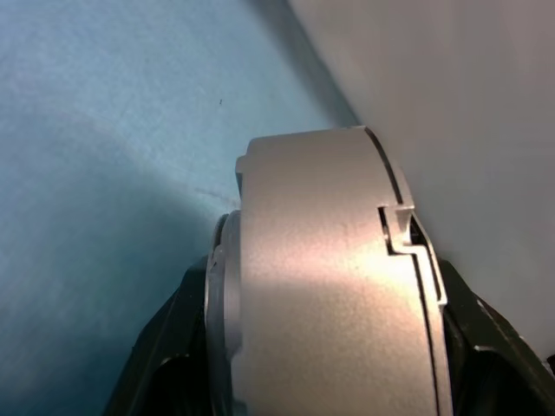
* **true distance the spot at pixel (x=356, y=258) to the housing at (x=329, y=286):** 7 millimetres
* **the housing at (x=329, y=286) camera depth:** 62 millimetres
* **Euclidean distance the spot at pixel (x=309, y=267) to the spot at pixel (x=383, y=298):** 14 millimetres
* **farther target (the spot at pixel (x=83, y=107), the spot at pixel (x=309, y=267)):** The spot at pixel (x=83, y=107)
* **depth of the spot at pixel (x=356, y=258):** 63 millimetres
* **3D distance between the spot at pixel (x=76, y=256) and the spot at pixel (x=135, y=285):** 22 millimetres
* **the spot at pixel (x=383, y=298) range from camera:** 61 millimetres
